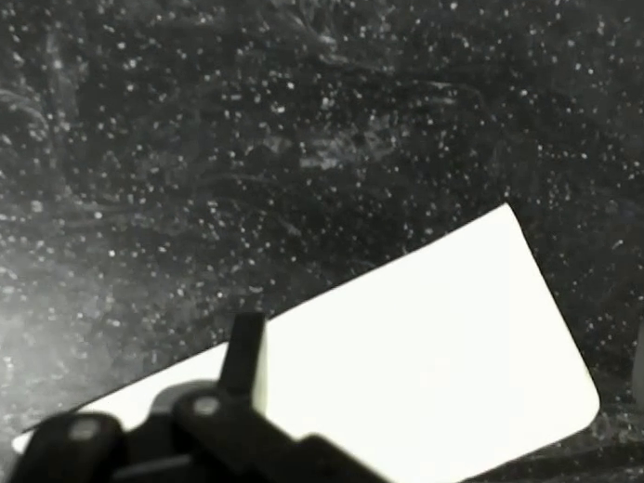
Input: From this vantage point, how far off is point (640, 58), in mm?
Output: Roughly 187 mm
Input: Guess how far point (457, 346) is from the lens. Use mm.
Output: Roughly 210 mm
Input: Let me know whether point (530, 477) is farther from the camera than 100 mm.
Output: Yes
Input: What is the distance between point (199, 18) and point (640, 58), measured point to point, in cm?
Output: Roughly 12.1 cm
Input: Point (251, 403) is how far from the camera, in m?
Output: Roughly 0.123 m
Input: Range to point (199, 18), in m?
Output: Roughly 0.188 m
